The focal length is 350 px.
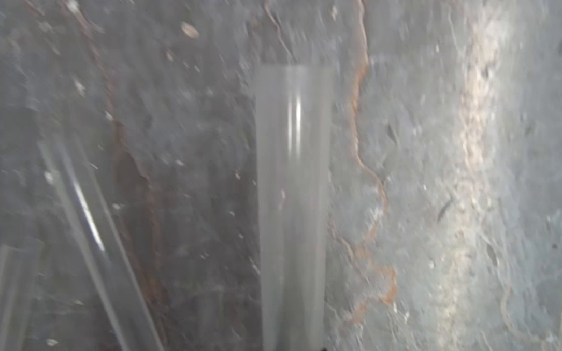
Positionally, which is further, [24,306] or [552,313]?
[24,306]

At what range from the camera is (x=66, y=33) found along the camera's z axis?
0.155 meters

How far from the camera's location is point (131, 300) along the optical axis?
0.154 metres

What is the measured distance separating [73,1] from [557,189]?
8.24 inches

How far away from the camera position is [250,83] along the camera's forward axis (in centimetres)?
14.3

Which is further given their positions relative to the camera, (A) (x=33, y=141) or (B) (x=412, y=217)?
(A) (x=33, y=141)

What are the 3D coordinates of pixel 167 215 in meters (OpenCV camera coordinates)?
(-0.049, 0.016, 0.150)

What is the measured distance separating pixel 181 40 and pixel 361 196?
0.096m

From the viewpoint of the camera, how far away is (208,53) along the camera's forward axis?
14.5 cm

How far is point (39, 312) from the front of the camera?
0.529ft

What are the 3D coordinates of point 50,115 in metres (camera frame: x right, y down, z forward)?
(-0.102, -0.025, 0.157)

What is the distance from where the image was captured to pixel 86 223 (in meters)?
0.156

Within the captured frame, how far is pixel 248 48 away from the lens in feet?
0.468

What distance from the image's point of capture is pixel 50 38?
0.511ft

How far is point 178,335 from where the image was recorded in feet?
0.497

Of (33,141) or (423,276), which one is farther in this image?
(33,141)

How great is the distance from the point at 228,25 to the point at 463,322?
146 millimetres

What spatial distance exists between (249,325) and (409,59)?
4.73 inches

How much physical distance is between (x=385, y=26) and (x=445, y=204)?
0.069 metres

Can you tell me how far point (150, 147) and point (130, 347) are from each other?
0.083 meters

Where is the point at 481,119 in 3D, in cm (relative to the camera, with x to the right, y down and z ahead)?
(7.6, -2.0, 13.0)
